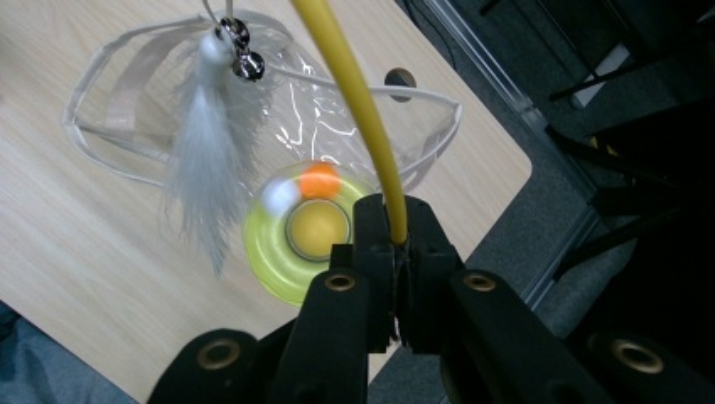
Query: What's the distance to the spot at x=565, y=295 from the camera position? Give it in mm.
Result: 1384
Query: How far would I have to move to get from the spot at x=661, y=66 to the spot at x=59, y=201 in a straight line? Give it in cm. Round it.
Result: 214
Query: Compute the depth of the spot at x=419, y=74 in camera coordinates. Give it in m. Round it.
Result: 0.54
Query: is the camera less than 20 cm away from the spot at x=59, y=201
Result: No
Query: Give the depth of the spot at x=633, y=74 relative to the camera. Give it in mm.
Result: 1545
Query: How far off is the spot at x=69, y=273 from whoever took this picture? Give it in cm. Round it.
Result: 40
